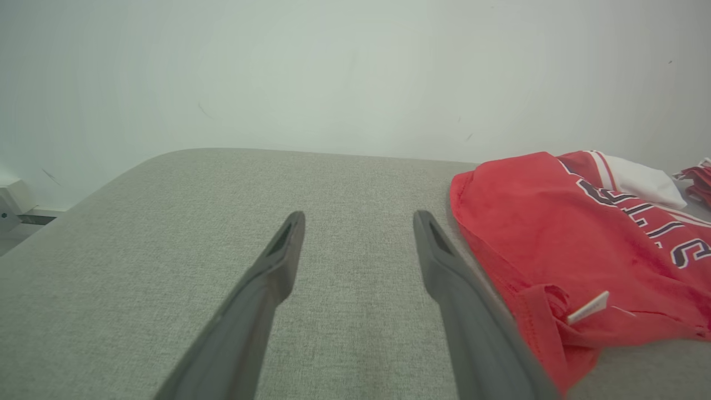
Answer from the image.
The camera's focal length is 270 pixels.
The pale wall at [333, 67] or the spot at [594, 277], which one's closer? The spot at [594, 277].
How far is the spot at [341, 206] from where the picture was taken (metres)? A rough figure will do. 0.30 m.
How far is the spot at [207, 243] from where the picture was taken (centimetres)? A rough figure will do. 25 cm.
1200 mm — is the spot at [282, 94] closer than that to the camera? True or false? True.
